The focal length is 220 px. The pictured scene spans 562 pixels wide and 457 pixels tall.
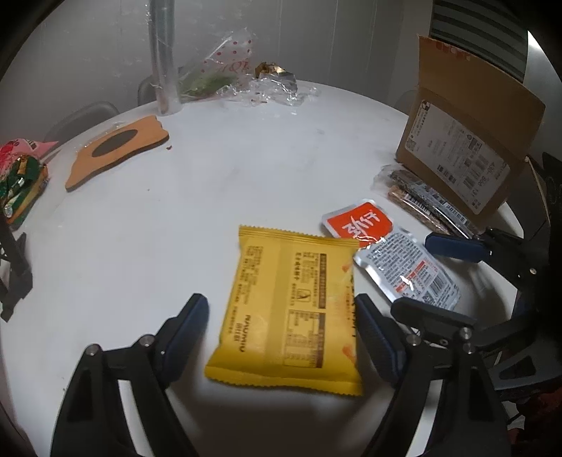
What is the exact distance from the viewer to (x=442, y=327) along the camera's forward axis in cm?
8.0

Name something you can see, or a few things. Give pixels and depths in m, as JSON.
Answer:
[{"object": "yellow packet", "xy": [291, 308], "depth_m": 0.106}]

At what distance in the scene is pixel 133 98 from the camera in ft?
2.147

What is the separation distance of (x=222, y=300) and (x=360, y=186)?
170 mm

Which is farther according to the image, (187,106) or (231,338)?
(187,106)

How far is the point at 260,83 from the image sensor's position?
390mm

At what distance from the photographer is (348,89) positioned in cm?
125.7

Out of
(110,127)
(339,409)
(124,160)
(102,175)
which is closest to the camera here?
(339,409)

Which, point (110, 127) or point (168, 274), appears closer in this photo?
point (168, 274)

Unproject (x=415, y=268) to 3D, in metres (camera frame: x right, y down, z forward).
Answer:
(0.105, 0.024, 0.142)

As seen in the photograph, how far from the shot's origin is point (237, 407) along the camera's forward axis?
84 millimetres

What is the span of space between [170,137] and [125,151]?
0.074 meters

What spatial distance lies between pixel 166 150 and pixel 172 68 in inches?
9.24

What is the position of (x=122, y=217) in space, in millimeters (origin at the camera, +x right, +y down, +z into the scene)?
(-150, -19, 164)

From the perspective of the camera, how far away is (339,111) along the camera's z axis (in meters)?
0.380

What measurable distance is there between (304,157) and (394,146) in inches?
7.00

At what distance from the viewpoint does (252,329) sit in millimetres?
97

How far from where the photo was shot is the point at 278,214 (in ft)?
0.566
